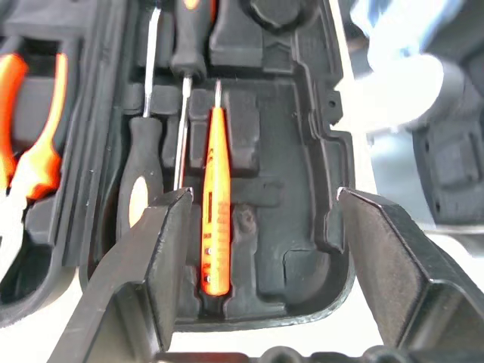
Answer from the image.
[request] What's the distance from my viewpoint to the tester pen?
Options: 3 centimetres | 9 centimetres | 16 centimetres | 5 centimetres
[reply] 16 centimetres
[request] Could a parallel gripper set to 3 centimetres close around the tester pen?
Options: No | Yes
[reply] Yes
